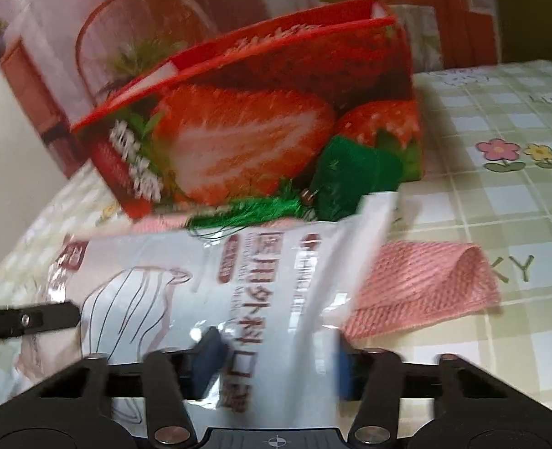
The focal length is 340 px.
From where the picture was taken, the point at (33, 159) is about 990 mm away.
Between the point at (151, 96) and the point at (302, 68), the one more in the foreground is the point at (302, 68).
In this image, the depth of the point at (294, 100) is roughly 232 mm.
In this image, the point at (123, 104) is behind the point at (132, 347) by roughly 101 mm.
